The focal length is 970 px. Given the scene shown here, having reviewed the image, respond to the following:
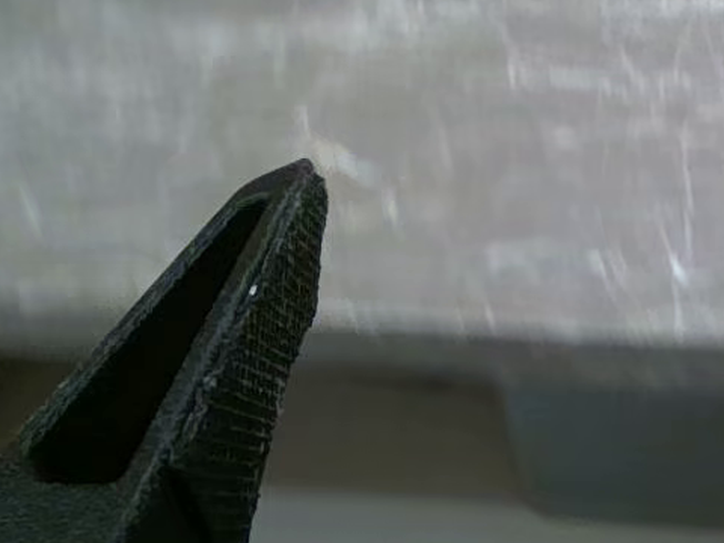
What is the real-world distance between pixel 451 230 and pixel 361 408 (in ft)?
1.503

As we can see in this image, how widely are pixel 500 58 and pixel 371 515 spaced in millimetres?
441

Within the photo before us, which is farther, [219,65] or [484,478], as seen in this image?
[484,478]

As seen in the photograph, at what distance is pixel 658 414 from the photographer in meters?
0.613

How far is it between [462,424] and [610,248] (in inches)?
17.83

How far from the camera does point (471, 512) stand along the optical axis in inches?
32.21

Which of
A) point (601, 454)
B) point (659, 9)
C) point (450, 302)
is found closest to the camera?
point (450, 302)

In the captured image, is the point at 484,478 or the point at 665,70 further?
the point at 484,478

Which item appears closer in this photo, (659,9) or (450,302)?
(450,302)

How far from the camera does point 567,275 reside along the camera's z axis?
0.433 m

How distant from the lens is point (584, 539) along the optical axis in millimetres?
781

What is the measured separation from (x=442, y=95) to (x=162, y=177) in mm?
147

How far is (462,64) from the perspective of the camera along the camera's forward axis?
0.542 m

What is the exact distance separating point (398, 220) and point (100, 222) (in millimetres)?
143

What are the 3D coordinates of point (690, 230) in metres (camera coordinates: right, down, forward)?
(0.152, -0.019, 0.437)

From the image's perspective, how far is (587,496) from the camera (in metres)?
0.752

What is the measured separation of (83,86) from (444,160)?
8.30 inches

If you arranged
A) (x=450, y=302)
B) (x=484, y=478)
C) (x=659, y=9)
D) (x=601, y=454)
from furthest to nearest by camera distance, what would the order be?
(x=484, y=478), (x=601, y=454), (x=659, y=9), (x=450, y=302)

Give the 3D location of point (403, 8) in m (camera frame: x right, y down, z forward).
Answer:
(0.025, -0.158, 0.585)

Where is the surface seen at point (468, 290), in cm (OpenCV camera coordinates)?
(4.7, 0.8, 43.7)

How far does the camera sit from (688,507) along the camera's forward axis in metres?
0.728

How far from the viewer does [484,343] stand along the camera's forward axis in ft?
1.399

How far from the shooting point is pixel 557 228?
0.451m
